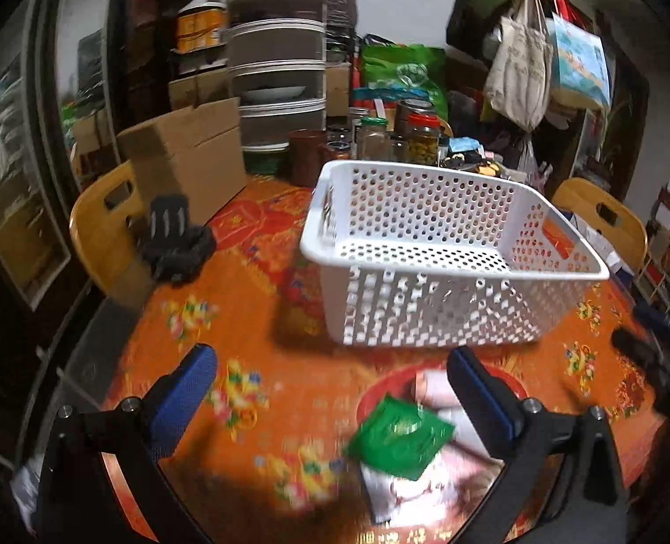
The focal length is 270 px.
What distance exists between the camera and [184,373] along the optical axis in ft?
0.272

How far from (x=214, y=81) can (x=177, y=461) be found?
1149 millimetres

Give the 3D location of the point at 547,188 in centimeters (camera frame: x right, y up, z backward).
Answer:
(84.8, 32.6, -80.0)

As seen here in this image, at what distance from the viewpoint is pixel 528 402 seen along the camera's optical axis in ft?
0.210

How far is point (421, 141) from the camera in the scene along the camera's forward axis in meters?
0.611

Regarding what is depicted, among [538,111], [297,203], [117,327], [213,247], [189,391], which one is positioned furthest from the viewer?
[538,111]

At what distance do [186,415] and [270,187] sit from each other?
551 millimetres

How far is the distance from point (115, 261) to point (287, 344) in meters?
0.438

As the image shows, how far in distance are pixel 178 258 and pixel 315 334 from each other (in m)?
0.200

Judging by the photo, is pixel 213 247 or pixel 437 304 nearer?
pixel 437 304

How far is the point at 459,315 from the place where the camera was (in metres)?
0.206

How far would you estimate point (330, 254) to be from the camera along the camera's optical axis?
182mm

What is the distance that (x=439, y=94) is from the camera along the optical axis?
3.127ft

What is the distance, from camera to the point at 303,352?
26.6 centimetres

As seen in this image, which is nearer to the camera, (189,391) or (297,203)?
(189,391)

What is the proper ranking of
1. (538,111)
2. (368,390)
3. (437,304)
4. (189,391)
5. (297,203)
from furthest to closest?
1. (538,111)
2. (297,203)
3. (368,390)
4. (437,304)
5. (189,391)

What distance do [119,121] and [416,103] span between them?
35.85 inches

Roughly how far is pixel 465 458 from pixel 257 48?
741 millimetres

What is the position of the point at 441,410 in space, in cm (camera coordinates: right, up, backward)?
(9.2, -11.9, -19.9)

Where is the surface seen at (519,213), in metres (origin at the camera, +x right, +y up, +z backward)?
(0.278, 0.087, -0.336)

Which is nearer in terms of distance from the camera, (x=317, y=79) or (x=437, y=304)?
(x=437, y=304)

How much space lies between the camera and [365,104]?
3.247 ft

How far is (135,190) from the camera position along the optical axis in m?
0.512
